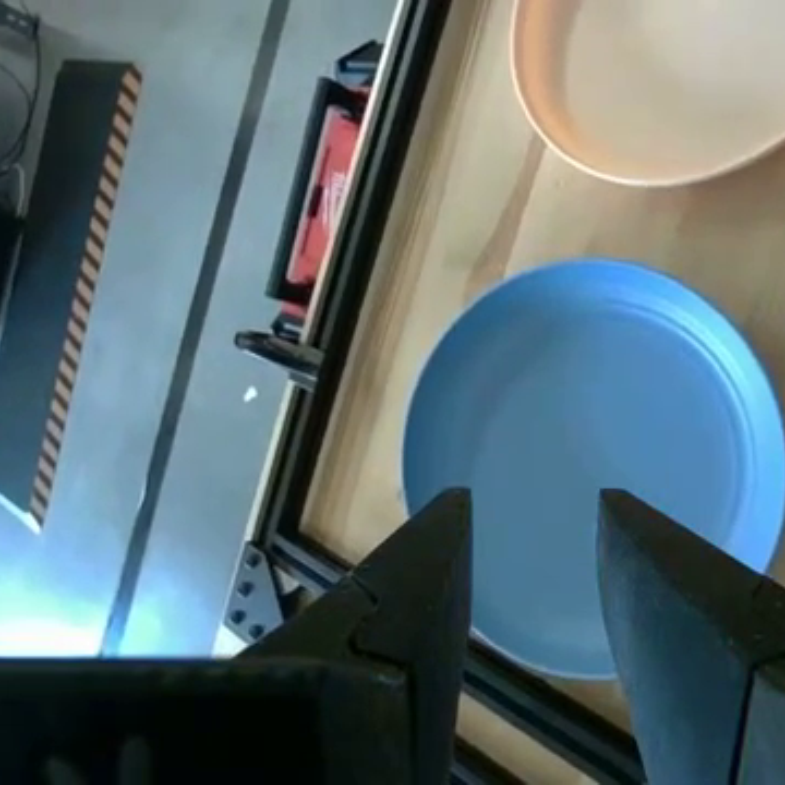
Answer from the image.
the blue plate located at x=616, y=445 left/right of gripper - Right
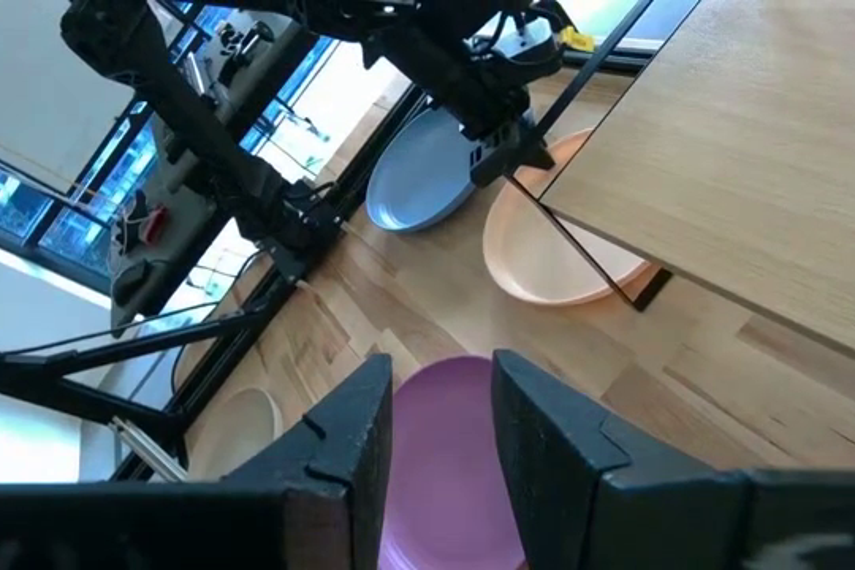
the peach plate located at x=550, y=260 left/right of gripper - Right
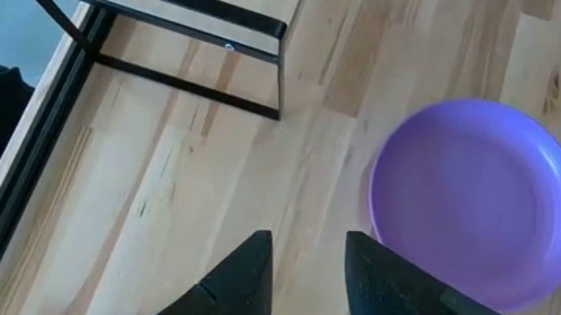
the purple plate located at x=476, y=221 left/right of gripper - Right
